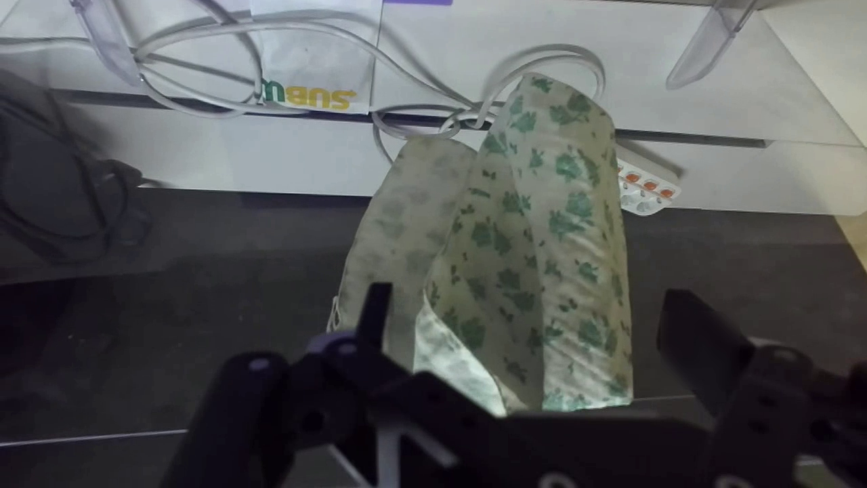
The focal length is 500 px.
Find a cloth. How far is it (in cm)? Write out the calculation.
Pixel: (492, 238)
Edges: (349, 254), (624, 238)
Size in pixels = √((624 - 349)² + (254 - 238)²) = 275 px
Actual size ≈ 15.2 cm
Distance from the camera = focal length × actual size / size in pixels = 500 × 15.2 / 275 = 27.6 cm
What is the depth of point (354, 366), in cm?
10.9
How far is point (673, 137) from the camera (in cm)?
68.7
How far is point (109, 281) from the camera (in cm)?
65.5
